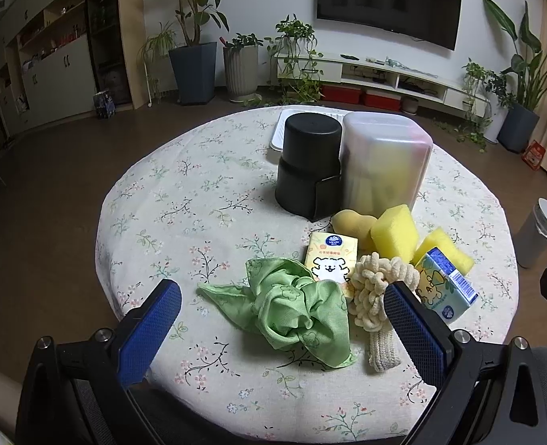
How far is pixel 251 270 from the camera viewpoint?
0.666 ft

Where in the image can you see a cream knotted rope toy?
(375, 289)

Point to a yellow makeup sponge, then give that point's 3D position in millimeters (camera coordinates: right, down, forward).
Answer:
(349, 221), at (87, -1, 275)

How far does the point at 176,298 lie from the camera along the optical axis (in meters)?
0.11

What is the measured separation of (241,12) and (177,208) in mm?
2120

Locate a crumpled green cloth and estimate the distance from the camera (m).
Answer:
[289,309], 0.157 m

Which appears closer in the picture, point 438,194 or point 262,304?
point 262,304

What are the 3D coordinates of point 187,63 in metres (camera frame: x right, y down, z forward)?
(-0.705, -1.271, 1.605)

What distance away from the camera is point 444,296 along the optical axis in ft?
0.64

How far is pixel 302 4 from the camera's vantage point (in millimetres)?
1460

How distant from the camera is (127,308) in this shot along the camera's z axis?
222mm

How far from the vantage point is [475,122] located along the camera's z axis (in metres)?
1.67

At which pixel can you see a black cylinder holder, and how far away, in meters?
(309, 161), 0.275 meters

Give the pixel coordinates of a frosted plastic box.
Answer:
(385, 161)

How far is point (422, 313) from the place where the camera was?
0.252ft

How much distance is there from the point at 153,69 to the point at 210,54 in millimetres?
695

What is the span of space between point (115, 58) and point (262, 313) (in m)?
2.70

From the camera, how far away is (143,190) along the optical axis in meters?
0.36

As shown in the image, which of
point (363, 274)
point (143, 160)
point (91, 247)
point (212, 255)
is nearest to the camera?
point (363, 274)

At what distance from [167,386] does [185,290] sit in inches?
4.18

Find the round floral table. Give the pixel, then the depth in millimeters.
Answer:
[187,213], 326 millimeters

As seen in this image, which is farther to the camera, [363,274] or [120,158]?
[120,158]

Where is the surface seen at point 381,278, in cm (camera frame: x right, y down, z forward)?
(8.8, 4.6, 18.5)
